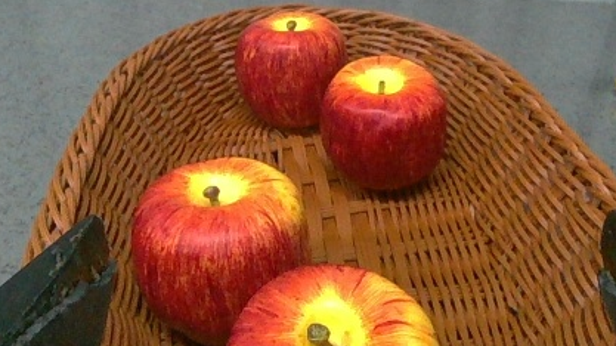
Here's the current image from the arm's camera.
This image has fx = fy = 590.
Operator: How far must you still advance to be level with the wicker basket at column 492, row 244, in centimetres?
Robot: 14.0
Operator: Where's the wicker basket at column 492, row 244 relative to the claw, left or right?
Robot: right
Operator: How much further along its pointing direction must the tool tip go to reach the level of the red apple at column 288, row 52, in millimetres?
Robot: 234
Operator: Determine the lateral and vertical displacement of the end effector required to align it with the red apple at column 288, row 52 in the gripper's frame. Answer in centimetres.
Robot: 0.9 left / 8.0 down
